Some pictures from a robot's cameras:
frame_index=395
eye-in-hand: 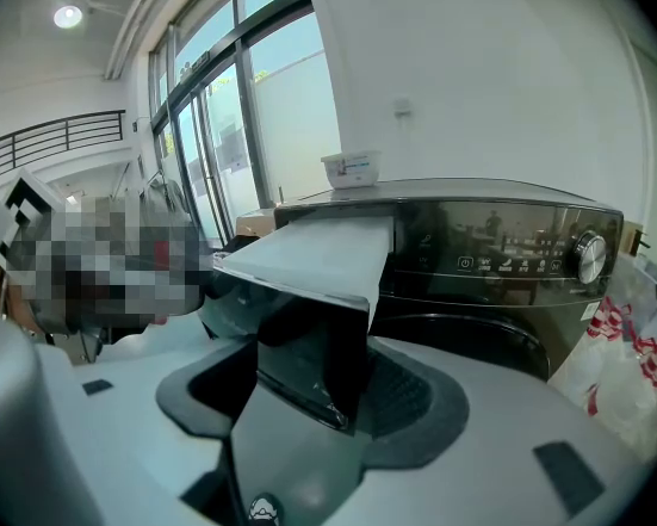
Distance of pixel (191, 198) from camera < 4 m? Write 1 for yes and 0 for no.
1

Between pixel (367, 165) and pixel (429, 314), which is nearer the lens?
Pixel (429, 314).

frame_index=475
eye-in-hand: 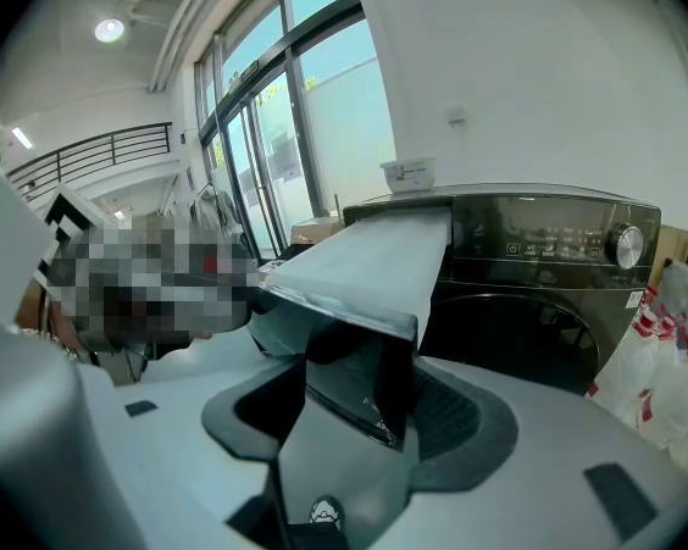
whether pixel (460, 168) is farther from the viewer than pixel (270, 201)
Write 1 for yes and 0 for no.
0

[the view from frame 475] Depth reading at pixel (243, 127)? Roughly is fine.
Approx. 1.85 m.

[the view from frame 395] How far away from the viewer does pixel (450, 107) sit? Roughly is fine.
Approx. 0.63 m.

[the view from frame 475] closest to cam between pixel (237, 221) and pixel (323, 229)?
Pixel (323, 229).

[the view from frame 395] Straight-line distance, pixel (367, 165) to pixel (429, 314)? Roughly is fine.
Approx. 0.37 m.

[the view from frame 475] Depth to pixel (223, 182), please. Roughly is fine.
Approx. 2.62 m.

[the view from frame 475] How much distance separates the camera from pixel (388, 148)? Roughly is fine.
Approx. 1.12 m.

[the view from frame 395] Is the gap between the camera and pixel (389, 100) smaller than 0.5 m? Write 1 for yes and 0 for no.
0

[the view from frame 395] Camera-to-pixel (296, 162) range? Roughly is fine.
Approx. 1.33 m.

